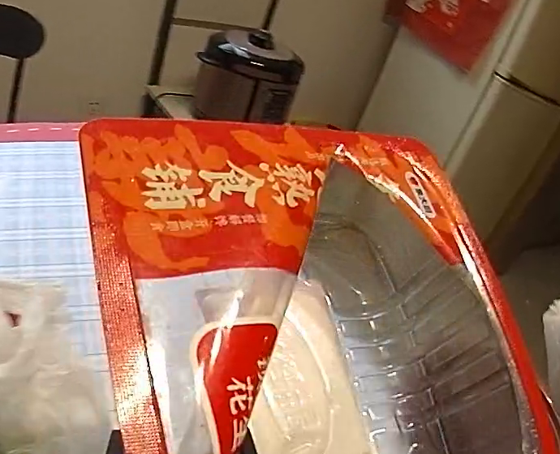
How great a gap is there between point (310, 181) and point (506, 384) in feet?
0.284

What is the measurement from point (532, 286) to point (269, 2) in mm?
1765

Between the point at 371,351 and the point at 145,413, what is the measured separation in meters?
0.087

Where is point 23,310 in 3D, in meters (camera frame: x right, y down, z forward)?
(-0.125, 0.038, 0.220)

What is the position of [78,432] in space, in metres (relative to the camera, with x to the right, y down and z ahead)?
(-0.095, 0.097, 0.211)

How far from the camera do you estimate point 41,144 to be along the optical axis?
1.773 feet

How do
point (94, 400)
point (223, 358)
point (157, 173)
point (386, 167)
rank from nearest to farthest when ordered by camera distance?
point (223, 358)
point (157, 173)
point (386, 167)
point (94, 400)

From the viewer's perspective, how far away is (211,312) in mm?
108

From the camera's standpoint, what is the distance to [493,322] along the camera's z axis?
147 millimetres

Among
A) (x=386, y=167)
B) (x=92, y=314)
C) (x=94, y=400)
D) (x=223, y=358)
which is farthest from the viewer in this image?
(x=92, y=314)

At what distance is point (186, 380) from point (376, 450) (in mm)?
76

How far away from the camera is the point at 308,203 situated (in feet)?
0.442

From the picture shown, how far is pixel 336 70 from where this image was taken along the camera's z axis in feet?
5.954

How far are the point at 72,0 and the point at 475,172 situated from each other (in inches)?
51.50

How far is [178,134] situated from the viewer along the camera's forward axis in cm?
13.7

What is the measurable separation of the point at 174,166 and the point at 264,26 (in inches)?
61.64

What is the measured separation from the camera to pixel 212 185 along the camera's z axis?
128 mm

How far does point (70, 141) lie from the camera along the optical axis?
563 mm

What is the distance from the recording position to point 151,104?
150.8cm

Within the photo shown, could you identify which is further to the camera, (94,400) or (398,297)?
(94,400)

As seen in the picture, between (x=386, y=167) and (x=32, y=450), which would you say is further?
(x=32, y=450)

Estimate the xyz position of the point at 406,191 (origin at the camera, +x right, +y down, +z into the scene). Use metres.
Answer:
(0.040, -0.012, 0.157)

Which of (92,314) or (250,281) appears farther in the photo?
(92,314)
